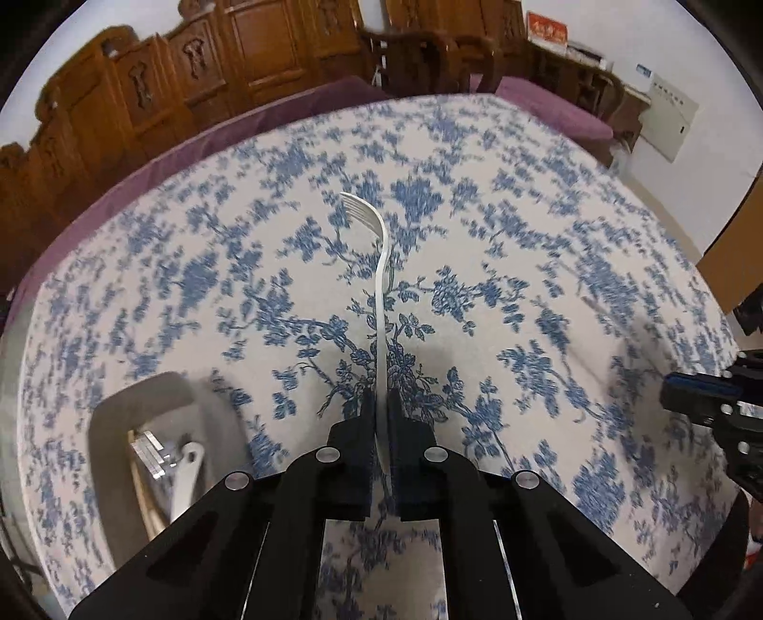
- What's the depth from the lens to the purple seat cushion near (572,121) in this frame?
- Roughly 24.1 inches.
